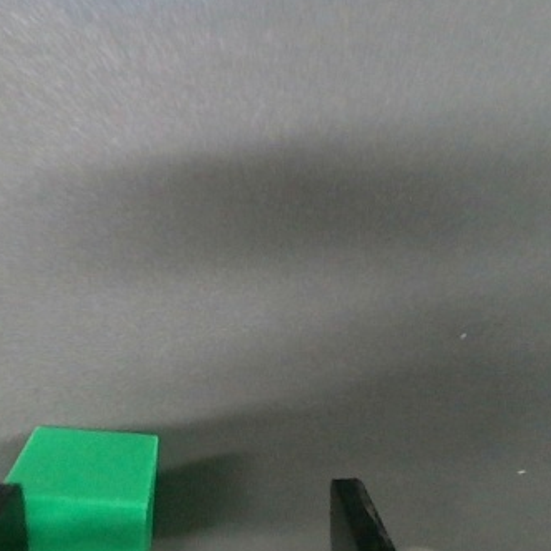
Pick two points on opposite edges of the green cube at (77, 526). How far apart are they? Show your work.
Actual span ≈ 2.8 cm
Edge pixels: (27, 523), (149, 531)
Apparent span = √((149 − 27)² + (531 − 523)²) = 122 px
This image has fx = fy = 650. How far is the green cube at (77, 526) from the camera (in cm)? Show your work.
Depth = focal length × actual span / apparent span = 650 × 2.8 / 122 = 14.9 cm
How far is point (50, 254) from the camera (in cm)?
16.4
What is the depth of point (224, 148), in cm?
15.8
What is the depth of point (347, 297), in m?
0.168
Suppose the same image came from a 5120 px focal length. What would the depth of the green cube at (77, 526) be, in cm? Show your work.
Depth = focal length × actual span / apparent span = 5120 × 2.8 / 122 = 117.5 cm
